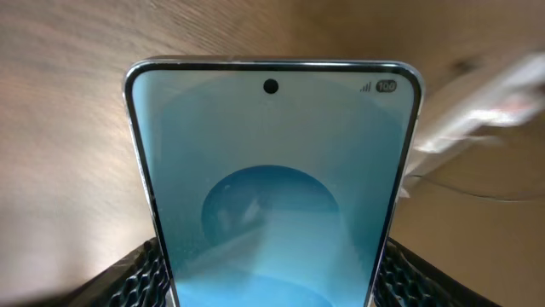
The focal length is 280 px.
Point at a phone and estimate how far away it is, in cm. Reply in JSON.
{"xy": [273, 137], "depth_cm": 6.7}
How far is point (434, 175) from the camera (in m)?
0.69
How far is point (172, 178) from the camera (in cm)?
7.3
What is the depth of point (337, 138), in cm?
6.7
